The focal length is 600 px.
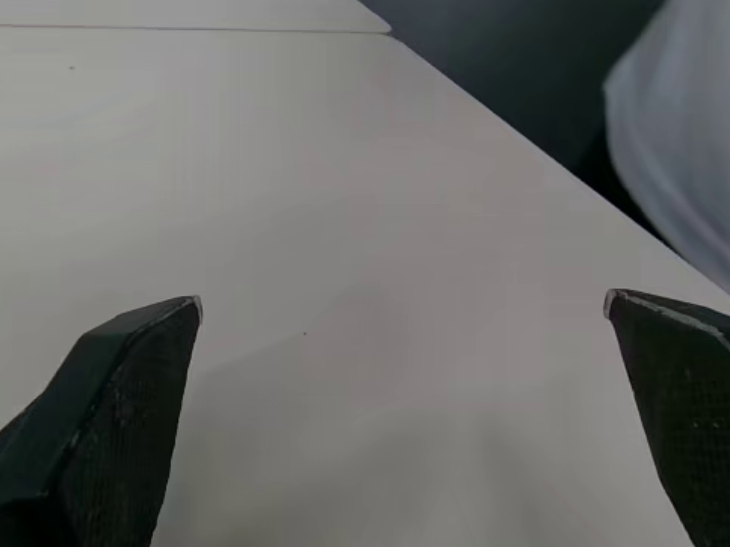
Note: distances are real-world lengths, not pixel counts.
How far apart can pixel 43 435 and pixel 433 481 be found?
88mm

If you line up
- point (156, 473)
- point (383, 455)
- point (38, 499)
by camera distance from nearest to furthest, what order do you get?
point (38, 499) < point (156, 473) < point (383, 455)

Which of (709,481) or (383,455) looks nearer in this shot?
(709,481)

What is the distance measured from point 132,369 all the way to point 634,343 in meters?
0.075

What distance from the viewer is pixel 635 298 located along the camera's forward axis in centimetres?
9.7

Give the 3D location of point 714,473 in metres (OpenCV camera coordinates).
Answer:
(0.043, 0.024, 0.074)

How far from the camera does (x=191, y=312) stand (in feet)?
0.322

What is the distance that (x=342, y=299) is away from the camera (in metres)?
0.166

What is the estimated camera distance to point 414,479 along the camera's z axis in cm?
12.8

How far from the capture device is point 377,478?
126mm

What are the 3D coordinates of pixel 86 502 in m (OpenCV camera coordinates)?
(-0.029, 0.024, 0.062)

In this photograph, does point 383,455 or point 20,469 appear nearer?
point 20,469

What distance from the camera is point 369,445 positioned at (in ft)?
0.432

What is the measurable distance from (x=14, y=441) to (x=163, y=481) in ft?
0.088

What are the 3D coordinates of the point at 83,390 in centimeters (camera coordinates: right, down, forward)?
(-3.2, 1.3, 6.6)

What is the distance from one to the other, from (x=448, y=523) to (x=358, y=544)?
2.1 centimetres

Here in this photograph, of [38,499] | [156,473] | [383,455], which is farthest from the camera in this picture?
[383,455]

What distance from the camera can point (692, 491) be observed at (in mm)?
79

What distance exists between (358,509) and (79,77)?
0.203 metres

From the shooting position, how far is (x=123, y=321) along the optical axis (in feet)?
0.270

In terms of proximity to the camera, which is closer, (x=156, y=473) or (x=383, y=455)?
(x=156, y=473)

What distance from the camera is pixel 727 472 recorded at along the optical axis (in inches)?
2.83
